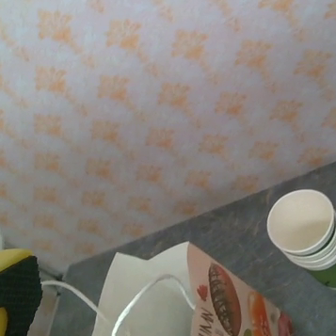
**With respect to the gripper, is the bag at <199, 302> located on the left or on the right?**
Left, that's it.

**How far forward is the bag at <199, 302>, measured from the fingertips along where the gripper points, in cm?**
16.9cm from the fingertips.

